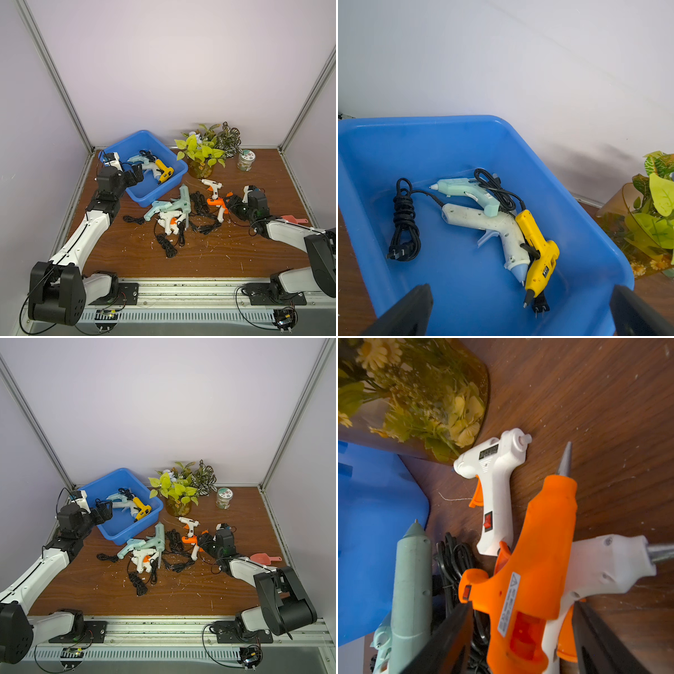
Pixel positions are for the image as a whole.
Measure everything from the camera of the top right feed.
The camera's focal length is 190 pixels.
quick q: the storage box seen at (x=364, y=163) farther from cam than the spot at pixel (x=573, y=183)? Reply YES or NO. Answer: NO
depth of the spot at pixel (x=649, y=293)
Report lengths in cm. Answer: 40.5 centimetres
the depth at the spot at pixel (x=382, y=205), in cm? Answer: 33.0 centimetres
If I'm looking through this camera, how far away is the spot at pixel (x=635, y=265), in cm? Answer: 32.4 centimetres
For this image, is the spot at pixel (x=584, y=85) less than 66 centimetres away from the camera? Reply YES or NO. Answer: YES
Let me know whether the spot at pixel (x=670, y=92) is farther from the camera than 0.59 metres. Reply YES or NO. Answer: NO
